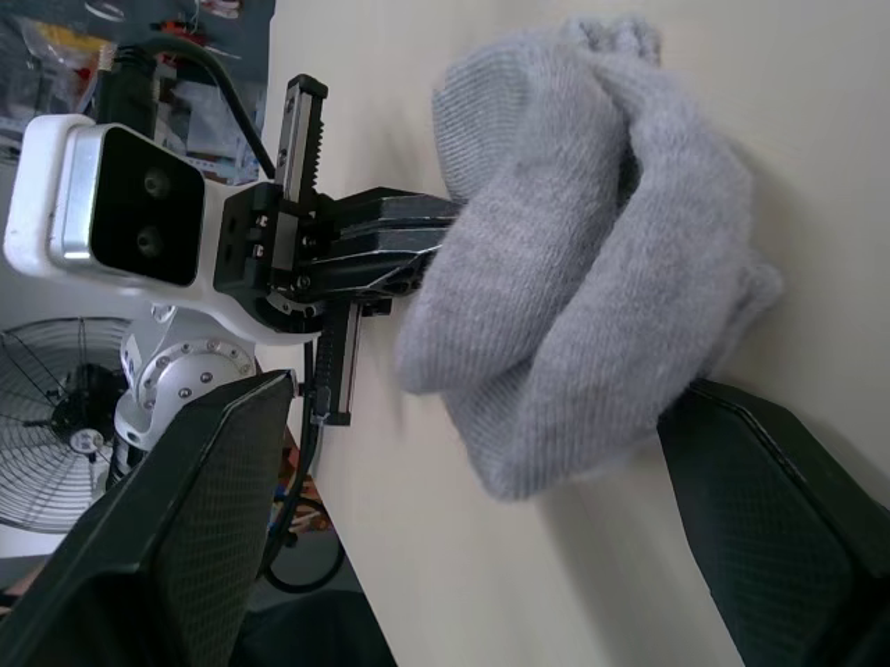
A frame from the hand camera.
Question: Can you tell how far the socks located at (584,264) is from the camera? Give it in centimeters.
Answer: 7.7

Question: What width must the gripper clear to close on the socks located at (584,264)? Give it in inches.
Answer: 2.3

